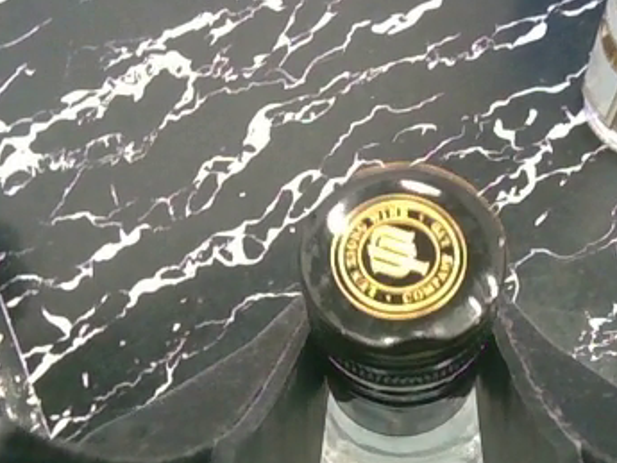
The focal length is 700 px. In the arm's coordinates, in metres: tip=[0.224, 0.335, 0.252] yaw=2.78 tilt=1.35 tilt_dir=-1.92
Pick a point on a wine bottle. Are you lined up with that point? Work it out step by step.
Wine bottle: at (401, 261)
Going straight down, the gripper lands at: (403, 304)
Error right in the picture ≈ 0.000 m
Error up in the picture ≈ -0.004 m
Picture right, in the arm's axes = (cos(yaw), sin(yaw)) = (cos(2.78), sin(2.78)) = (-0.935, 0.354)
Picture up, in the arm's axes = (-sin(yaw), cos(yaw)) = (-0.354, -0.935)
Move = error right · picture right + error up · picture up = 0.000 · (-0.935, 0.354) + (-0.004) · (-0.354, -0.935) = (0.001, 0.004) m
Target = tip + move = (0.224, 0.335) + (0.001, 0.004) = (0.225, 0.339) m
Distance to move = √(0.001² + 0.004²) = 0.004 m
Lined up (within 0.02 m)? 0.004 < 0.02, so yes
